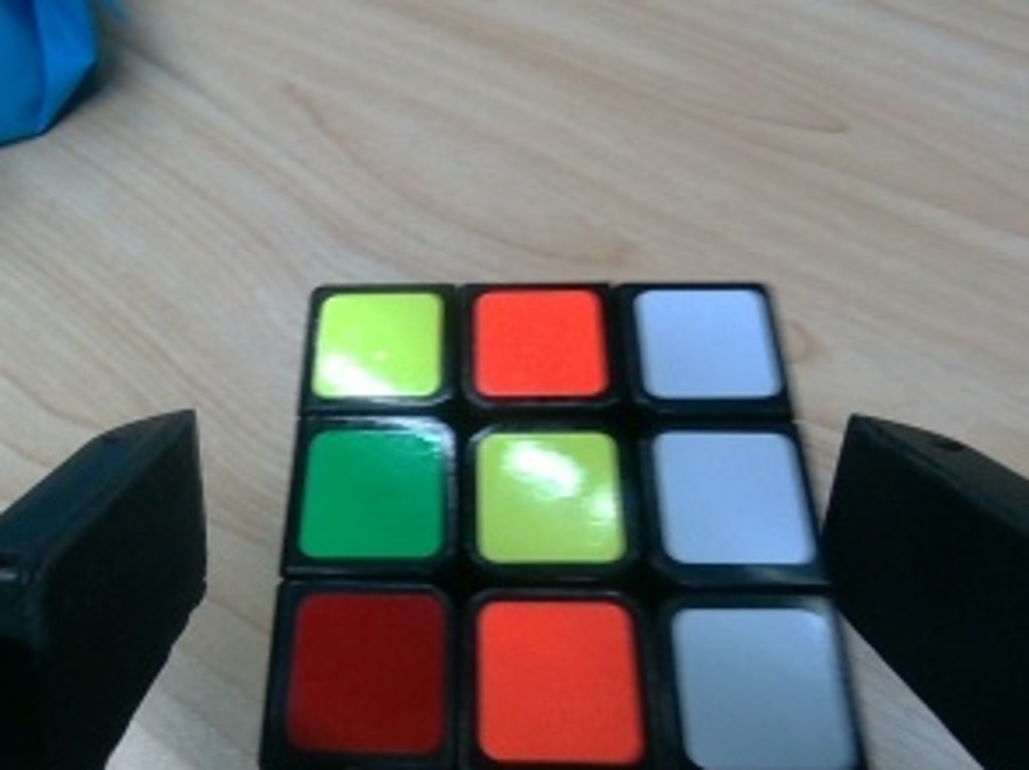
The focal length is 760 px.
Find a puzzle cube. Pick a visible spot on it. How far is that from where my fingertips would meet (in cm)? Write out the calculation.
Where the fingertips would meet: at (496, 463), depth ~ 11.2 cm
Puzzle cube: at (561, 526), depth ~ 7.4 cm
Forward = object depth - fingertip depth = 7.4 - 11.2 = -3.8 cm
Right of the fingertips ~ 0.3 cm
Down from the fingertips ~ 0.4 cm
Distance = sqrt(forward**2 + right**2 + down**2) = sqrt((-3.8)**2 + 0.3**2 + 0.4**2) = 3.8 cm
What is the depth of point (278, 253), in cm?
16.8
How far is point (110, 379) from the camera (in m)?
0.154
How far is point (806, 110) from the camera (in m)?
0.183
